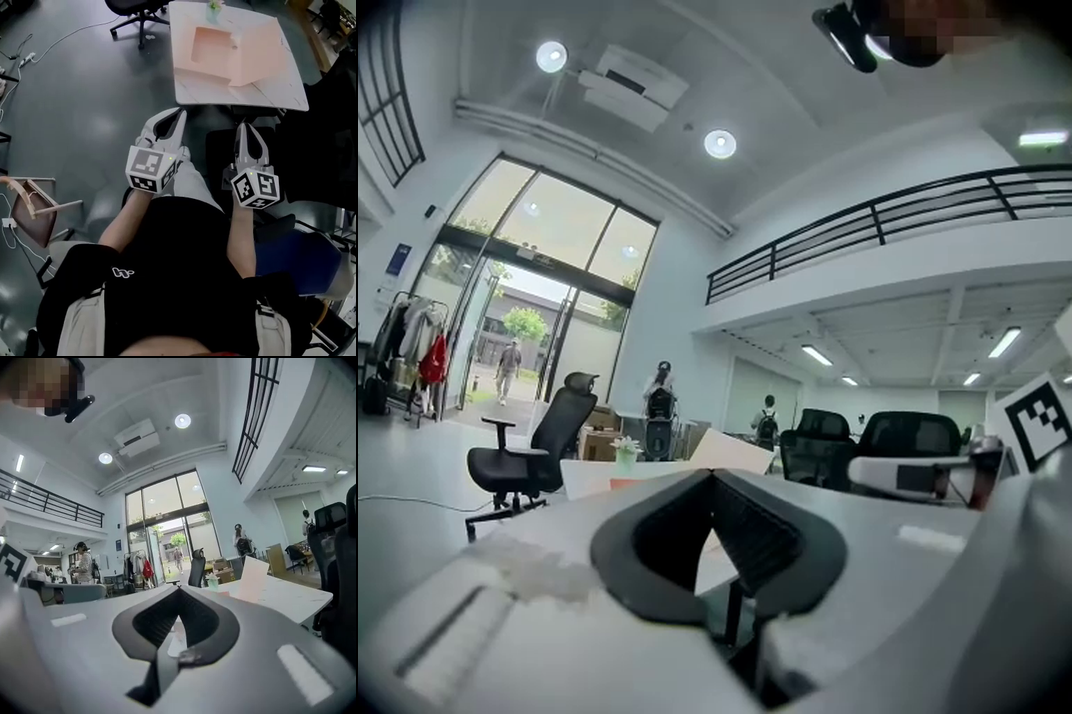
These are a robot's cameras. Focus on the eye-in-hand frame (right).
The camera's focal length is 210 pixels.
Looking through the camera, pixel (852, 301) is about 198 cm away.
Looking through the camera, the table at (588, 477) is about 58 cm away.
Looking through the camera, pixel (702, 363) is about 387 cm away.
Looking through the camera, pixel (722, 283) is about 370 cm away.
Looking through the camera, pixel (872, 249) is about 167 cm away.
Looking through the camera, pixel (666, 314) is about 351 cm away.
